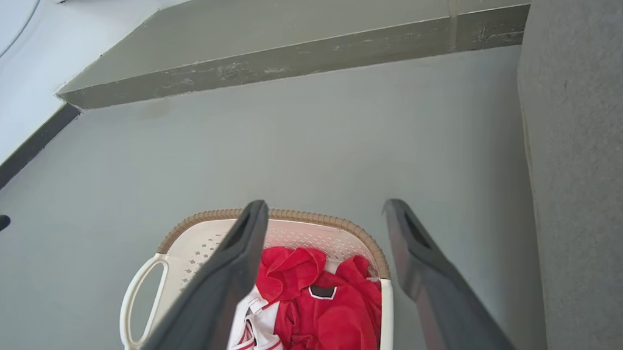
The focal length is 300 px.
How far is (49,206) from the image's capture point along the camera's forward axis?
2.419ft

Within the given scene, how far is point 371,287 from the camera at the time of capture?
339mm

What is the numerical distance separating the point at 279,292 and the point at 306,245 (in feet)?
0.226

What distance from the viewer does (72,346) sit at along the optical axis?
1.738 feet

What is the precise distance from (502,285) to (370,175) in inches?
8.61

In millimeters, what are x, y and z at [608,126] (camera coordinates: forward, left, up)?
(155, -161, 26)

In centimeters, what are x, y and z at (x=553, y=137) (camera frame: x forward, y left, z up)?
(22.6, -18.8, 2.9)

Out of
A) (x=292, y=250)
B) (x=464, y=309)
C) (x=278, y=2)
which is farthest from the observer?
(x=278, y=2)

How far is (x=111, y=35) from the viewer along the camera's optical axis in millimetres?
804

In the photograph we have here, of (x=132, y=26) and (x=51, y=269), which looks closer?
(x=51, y=269)

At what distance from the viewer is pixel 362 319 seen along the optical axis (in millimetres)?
313

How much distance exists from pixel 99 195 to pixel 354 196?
59.7 cm

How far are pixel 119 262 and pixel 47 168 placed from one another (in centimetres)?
47.9

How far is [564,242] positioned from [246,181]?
0.452 m

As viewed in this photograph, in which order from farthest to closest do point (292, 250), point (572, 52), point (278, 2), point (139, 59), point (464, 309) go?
point (139, 59) → point (278, 2) → point (292, 250) → point (572, 52) → point (464, 309)

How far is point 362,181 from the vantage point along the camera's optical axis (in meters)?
0.458

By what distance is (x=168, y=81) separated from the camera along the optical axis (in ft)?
2.280

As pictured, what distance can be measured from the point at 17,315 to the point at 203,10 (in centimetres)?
80.6

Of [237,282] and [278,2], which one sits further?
[278,2]

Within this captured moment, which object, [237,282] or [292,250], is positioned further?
[292,250]

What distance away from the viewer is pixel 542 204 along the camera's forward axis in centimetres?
24.7

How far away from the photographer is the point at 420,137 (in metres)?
0.455

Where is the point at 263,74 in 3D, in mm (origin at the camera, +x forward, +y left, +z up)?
(621, 98, 206)
